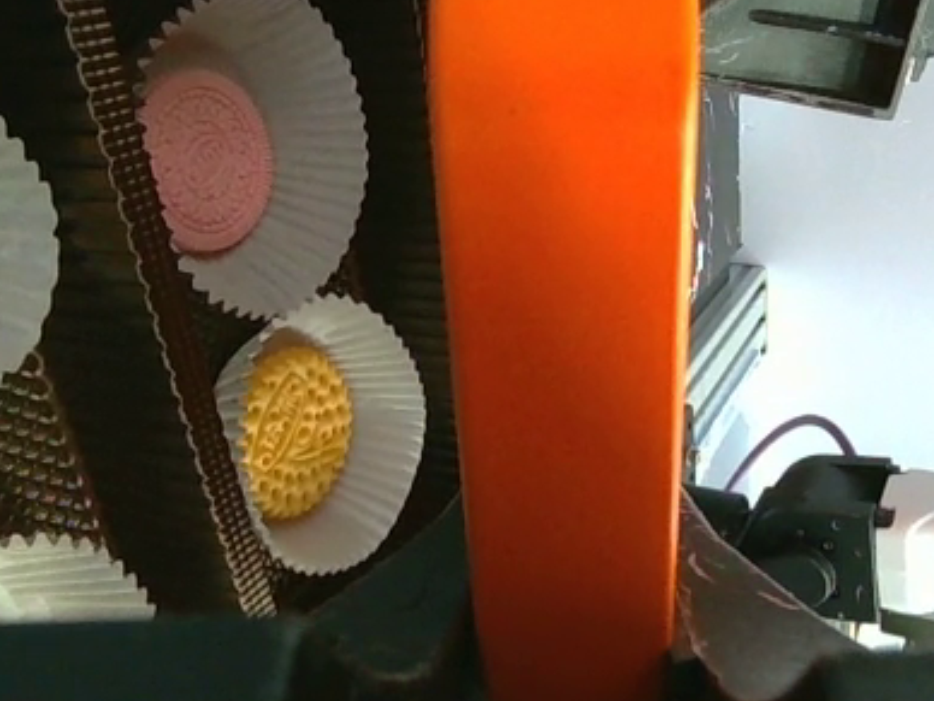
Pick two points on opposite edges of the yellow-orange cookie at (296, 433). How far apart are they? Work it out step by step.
Physical span ≈ 5.0 cm
Endpoints: (288, 518), (306, 341)
Span in the image = √((306 - 288)² + (518 - 341)²) = 178 px
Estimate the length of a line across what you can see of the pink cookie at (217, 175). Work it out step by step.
Physical span ≈ 4.4 cm
Endpoints: (187, 69), (237, 245)
Span in the image = √((237 - 187)² + (245 - 69)²) = 183 px
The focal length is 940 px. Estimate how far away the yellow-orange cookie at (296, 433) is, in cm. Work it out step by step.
Distance = focal length · physical span / span in the image = 940 · 5.0 / 178 = 26.4 cm
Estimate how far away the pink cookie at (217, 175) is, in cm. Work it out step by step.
Distance = focal length · physical span / span in the image = 940 · 4.4 / 183 = 22.6 cm
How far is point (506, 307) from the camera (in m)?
0.068
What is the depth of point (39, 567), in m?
0.174
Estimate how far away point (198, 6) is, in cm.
19.9
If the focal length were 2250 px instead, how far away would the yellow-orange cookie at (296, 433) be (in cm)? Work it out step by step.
Distance = focal length · physical span / span in the image = 2250 · 5.0 / 178 = 63.2 cm
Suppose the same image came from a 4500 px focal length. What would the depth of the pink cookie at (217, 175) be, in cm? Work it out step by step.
Distance = focal length · physical span / span in the image = 4500 · 4.4 / 183 = 108.2 cm
